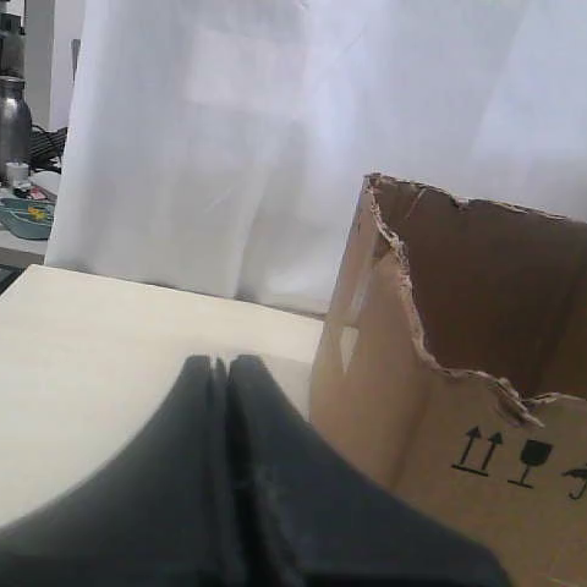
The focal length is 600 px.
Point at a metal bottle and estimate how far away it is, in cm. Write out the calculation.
Pixel: (9, 116)
Endpoints: (9, 77), (9, 162)
Apparent size = 162 − 77 = 85 px
Actual size ≈ 14.1 cm
Depth = focal length × actual size / apparent size = 600 × 14.1 / 85 = 99.5 cm
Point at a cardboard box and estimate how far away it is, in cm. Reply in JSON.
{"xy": [468, 373], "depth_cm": 21.8}
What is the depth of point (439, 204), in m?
0.521
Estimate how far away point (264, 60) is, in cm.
62.1
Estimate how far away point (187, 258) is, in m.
0.709
